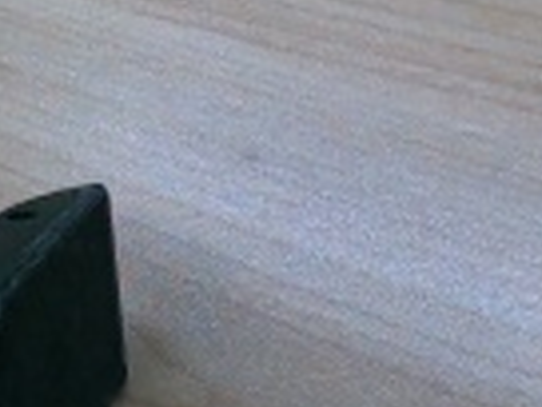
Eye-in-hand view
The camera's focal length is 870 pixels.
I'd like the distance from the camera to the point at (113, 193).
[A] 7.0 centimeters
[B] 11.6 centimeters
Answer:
[B]
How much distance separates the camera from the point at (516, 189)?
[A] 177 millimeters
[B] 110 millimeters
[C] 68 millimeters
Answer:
[B]
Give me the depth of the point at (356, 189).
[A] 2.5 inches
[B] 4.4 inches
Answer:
[B]
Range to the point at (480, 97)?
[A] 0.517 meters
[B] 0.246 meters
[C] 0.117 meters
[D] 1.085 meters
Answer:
[C]
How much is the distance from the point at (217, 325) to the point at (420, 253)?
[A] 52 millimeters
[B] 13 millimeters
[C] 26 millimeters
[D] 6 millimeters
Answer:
[C]
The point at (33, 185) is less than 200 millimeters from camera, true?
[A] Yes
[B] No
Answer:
[A]
